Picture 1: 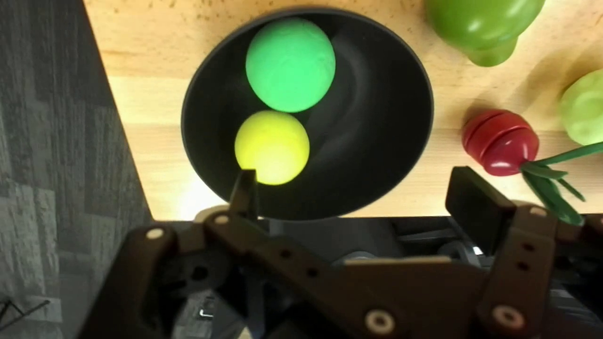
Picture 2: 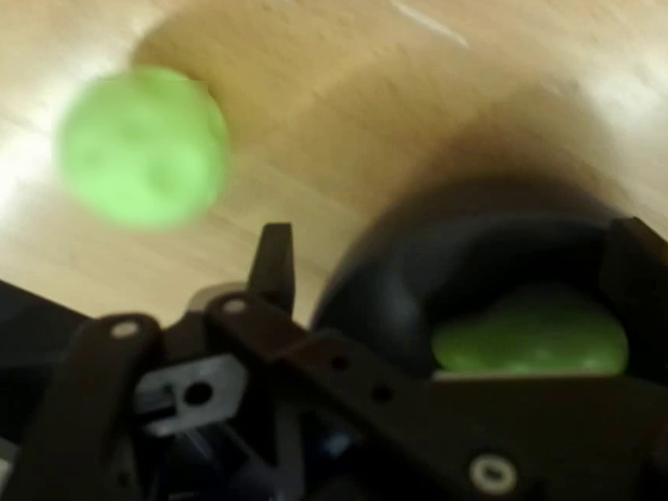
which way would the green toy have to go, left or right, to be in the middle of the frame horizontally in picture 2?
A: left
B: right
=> B
